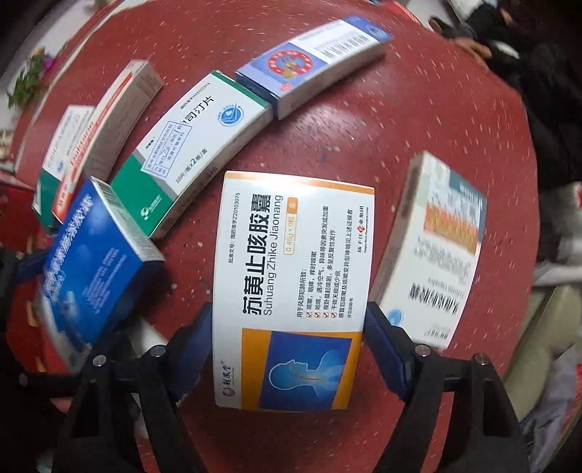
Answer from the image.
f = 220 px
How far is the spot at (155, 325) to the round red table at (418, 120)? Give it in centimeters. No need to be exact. 28 centimeters
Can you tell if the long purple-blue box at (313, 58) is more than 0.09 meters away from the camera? yes
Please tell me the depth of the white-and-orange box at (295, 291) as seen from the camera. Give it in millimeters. 99 millimeters
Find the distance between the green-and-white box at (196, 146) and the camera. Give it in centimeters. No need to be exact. 13 centimeters
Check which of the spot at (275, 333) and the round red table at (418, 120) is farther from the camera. the round red table at (418, 120)
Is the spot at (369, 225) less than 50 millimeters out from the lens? no
